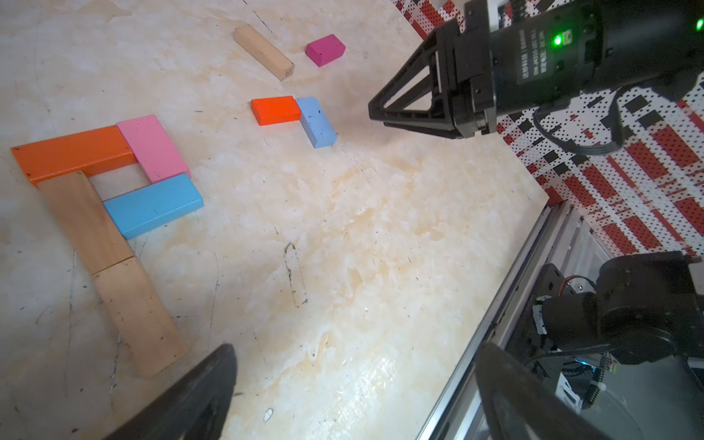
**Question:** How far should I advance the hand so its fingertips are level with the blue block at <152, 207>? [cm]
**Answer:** 11.4

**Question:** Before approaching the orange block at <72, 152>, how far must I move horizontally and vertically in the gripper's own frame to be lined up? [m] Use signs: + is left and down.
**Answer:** (+0.213, -0.045)

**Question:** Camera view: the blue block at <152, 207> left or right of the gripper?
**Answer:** left

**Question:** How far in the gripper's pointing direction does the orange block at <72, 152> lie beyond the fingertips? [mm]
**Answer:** 124

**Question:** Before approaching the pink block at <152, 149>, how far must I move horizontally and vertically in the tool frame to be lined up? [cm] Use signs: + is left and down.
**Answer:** (+17.3, -4.2)

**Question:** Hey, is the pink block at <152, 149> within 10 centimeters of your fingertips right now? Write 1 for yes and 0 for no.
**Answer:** 0

